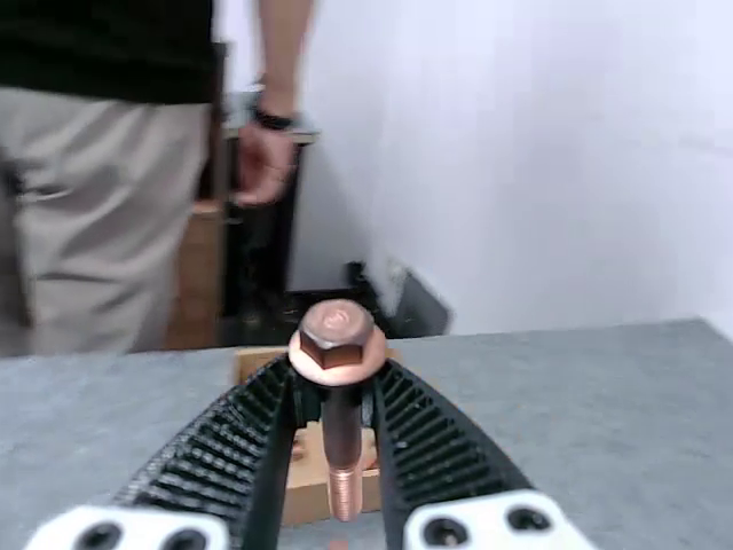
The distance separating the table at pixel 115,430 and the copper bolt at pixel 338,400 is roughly 37.7 cm.
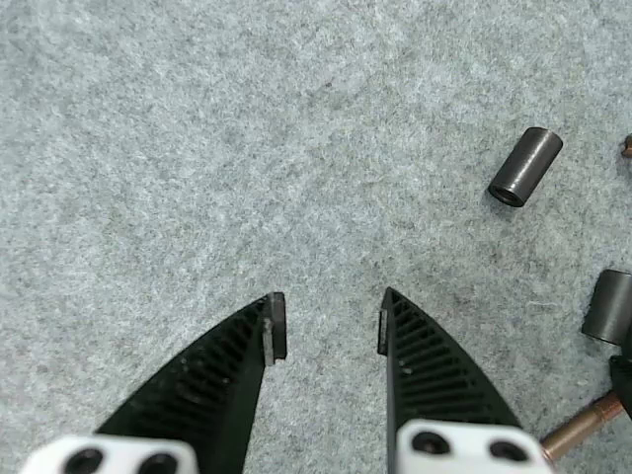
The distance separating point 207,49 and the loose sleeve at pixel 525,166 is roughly 13.7 cm.
